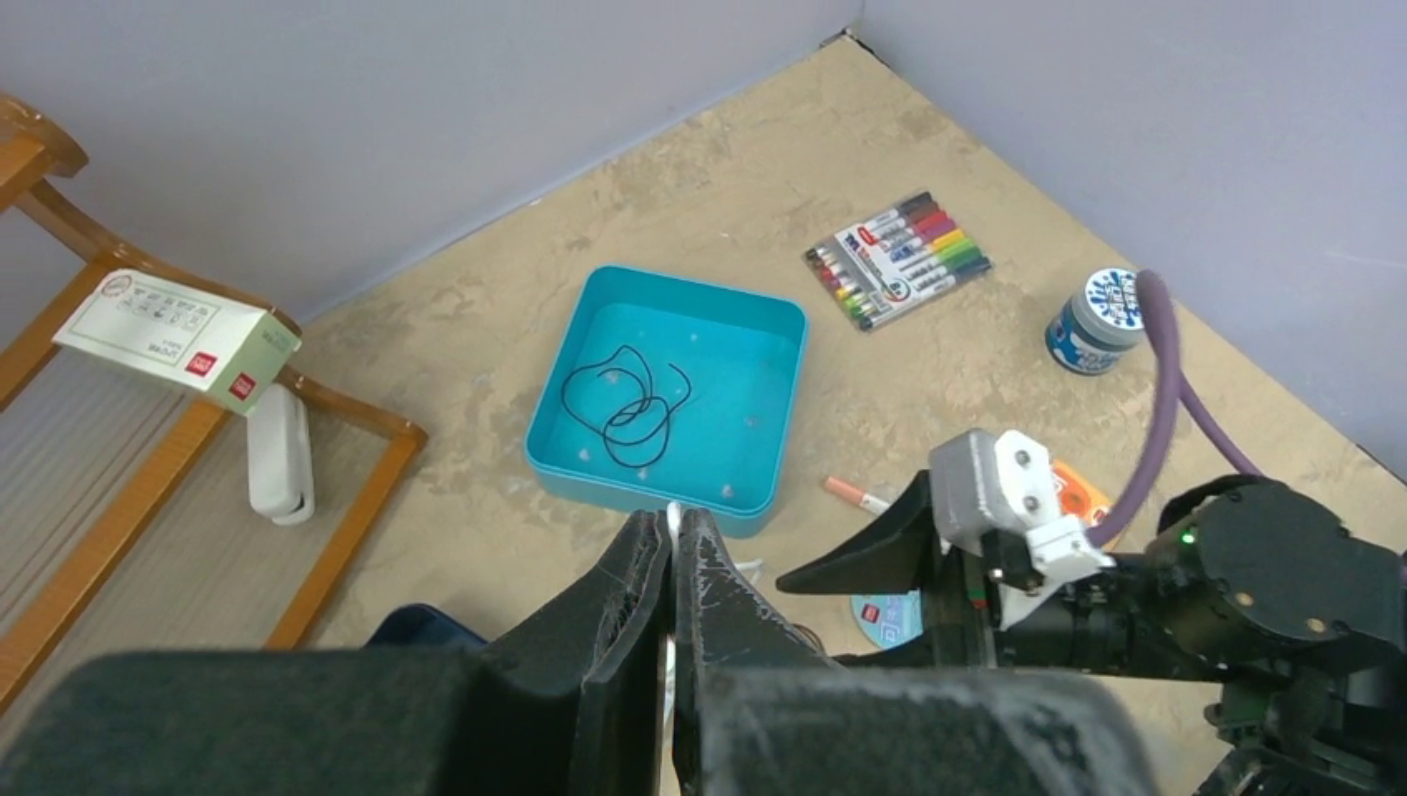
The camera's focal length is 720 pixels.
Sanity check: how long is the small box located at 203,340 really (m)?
0.117 m
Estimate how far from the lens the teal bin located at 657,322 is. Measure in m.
0.624 m
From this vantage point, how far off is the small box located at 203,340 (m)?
0.388 m
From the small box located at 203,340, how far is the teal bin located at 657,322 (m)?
0.333 m
